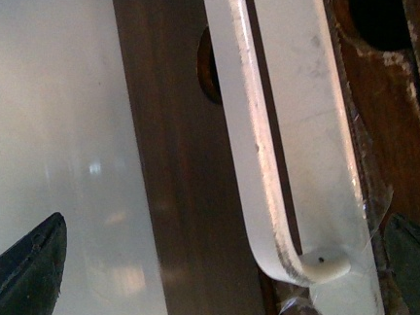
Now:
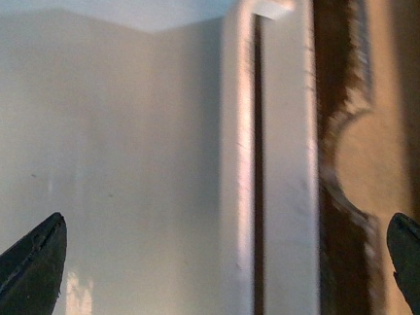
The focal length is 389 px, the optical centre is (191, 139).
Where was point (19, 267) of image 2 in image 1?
on the gripper
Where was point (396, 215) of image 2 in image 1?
on the gripper
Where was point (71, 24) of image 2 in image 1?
out of view
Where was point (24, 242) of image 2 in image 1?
on the gripper
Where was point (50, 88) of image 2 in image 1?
out of view
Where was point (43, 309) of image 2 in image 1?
on the gripper
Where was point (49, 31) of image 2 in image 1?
out of view
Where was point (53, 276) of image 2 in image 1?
on the gripper
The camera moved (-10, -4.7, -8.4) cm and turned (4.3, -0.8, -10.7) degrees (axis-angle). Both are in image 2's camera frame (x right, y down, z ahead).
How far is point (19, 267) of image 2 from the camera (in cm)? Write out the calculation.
In image 1: it moves with the camera, so can't triangulate
Depth ≈ 7.8 cm
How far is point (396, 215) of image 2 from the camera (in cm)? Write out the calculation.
In image 1: it moves with the camera, so can't triangulate
Depth ≈ 9.8 cm
